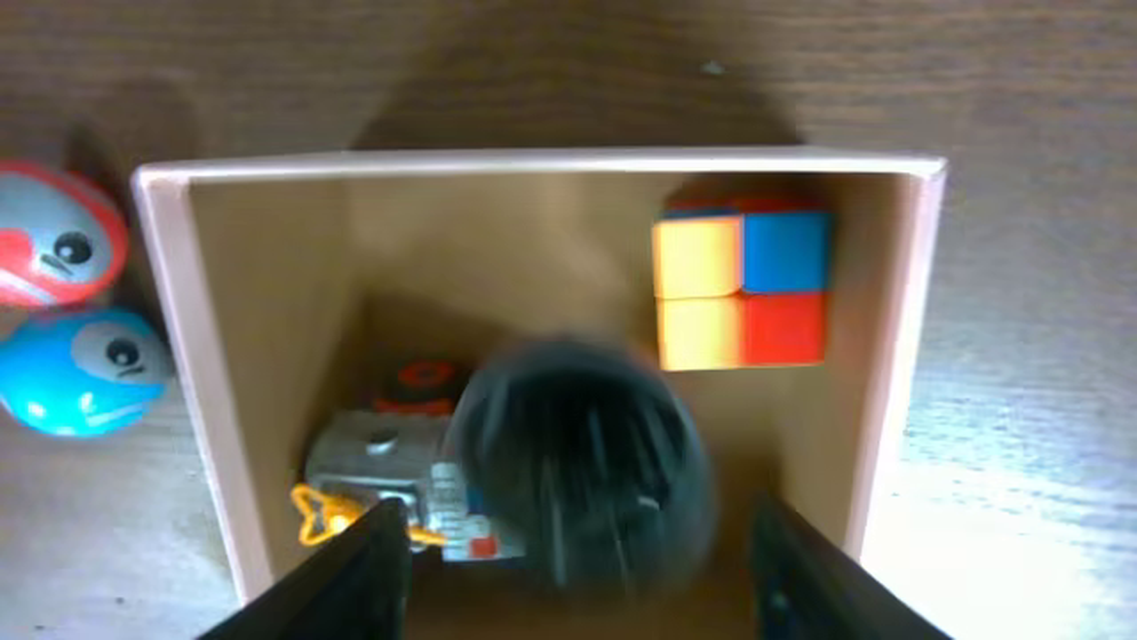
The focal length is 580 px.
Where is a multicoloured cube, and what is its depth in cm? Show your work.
Pixel: (739, 249)
Edge pixels: (656, 284), (826, 284)
Size in pixels = 826 − 656 = 170 px
Physical size ≈ 5.2 cm
Distance = focal length × physical size ÷ size in pixels = 580 × 5.2 ÷ 170 = 17.7 cm
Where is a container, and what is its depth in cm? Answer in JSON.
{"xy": [341, 258], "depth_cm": 23.7}
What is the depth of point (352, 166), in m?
0.14
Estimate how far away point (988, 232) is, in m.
0.21
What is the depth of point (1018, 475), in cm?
23.7
